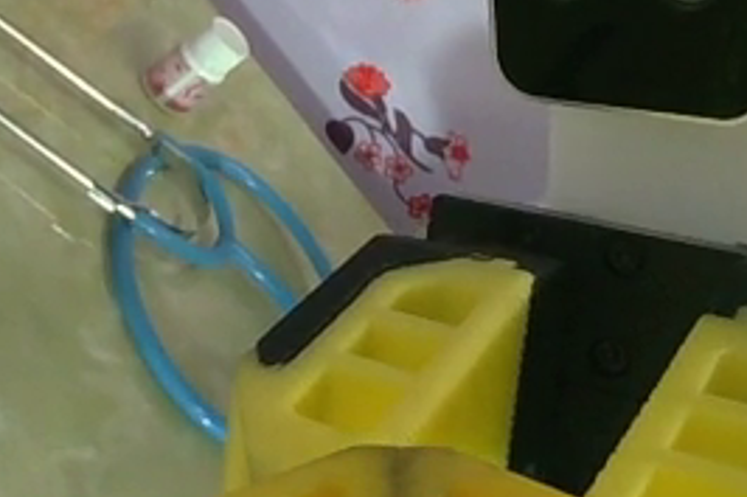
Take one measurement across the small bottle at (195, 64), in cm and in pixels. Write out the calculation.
Actual size ≈ 5.4 cm
Edges: (159, 101), (234, 26)
Size in the image = √((234 − 159)² + (101 − 26)²) = 106 px
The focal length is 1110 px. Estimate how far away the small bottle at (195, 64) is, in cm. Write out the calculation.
Depth = focal length × actual size / size in the image = 1110 × 5.4 / 106 = 56.5 cm
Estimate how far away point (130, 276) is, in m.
0.451
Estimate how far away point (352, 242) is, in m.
0.635
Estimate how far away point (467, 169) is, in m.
0.744
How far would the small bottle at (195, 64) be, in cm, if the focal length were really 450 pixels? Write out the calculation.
Depth = focal length × actual size / size in the image = 450 × 5.4 / 106 = 22.9 cm
